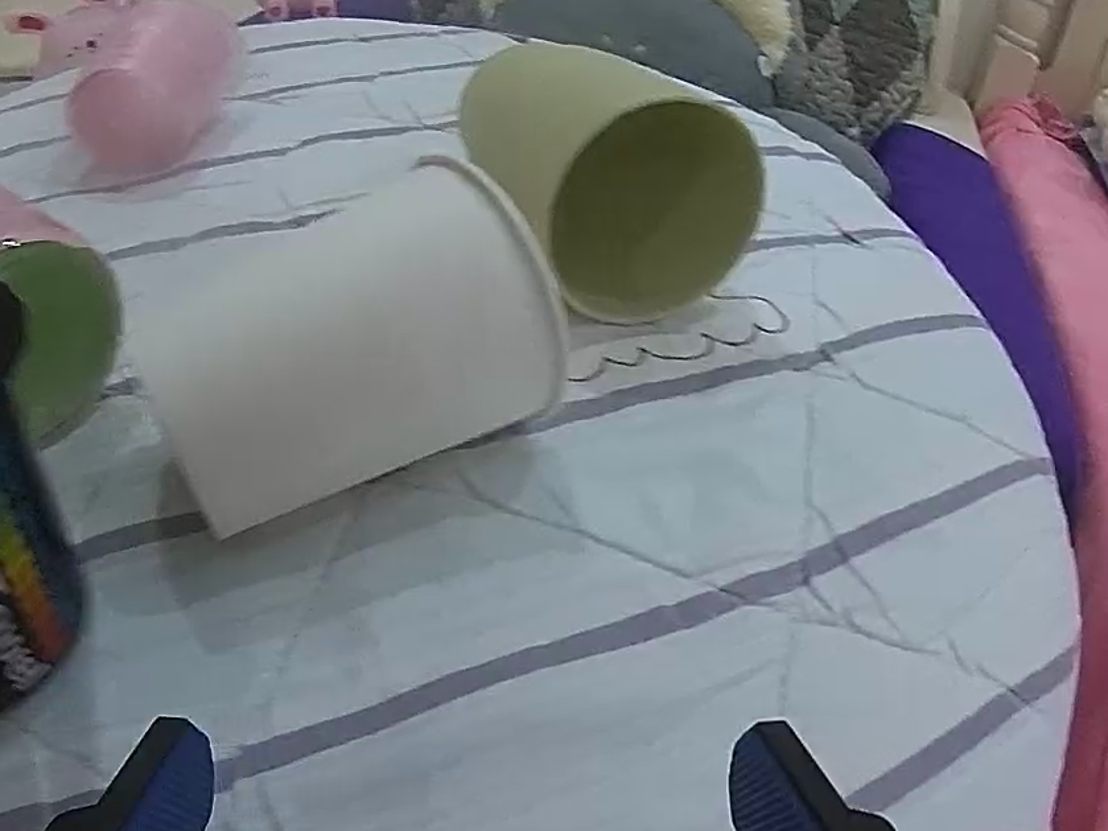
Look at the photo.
If the wrist camera rolled 180 degrees about its lens axis, on which side of the white paper cup at [399, 329] would the green cup at [633, 180] appear, right or left? -> Left.
If the photo were cut vertically halfway between the green cup at [633, 180] and the white paper cup at [399, 329], would the green cup at [633, 180] be on the left or right piece? -> Right.
